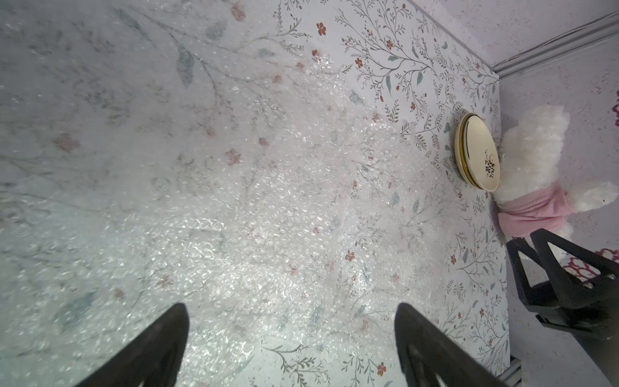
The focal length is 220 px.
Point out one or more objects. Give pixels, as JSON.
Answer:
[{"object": "film", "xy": [267, 218]}]

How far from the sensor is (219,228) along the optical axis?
21.0 cm

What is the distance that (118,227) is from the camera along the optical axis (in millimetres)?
173

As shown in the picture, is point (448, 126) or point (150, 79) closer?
point (150, 79)

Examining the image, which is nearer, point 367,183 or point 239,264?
point 239,264

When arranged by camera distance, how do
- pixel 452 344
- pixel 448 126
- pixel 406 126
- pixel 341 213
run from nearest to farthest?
pixel 452 344
pixel 341 213
pixel 406 126
pixel 448 126

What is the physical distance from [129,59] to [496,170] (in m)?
0.665

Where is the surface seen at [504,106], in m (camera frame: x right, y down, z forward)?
(0.585, -0.221, 0.600)

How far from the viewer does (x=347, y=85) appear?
30.2cm

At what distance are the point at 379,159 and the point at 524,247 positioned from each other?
0.226 meters

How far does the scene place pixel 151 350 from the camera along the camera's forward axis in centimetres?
6.6

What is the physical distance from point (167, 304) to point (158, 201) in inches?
3.31

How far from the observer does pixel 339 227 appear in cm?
28.3

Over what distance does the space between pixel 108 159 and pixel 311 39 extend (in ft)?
0.834

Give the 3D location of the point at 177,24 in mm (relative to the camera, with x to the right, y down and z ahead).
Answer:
(-108, -147, 202)

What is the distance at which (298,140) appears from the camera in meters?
0.259

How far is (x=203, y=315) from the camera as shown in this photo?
0.200 metres

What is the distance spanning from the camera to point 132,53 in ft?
0.603
